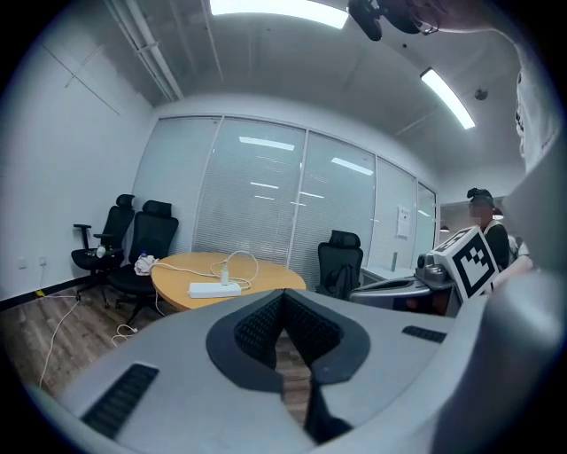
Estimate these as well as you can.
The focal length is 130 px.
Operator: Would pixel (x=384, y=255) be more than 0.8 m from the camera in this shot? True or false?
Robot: True.
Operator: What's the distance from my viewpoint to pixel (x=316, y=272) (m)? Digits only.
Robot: 1.46
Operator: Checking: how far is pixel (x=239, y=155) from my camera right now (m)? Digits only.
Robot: 1.37
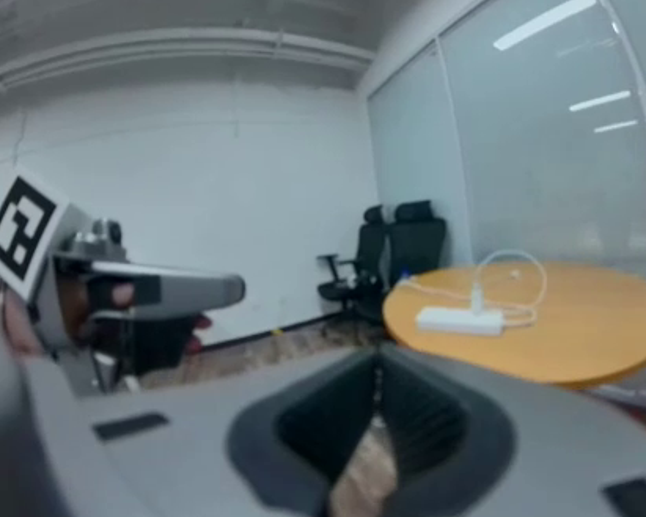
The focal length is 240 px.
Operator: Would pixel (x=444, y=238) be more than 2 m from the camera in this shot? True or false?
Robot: False.
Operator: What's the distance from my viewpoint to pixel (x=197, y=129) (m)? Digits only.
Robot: 2.01
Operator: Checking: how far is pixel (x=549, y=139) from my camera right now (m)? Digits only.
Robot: 0.72
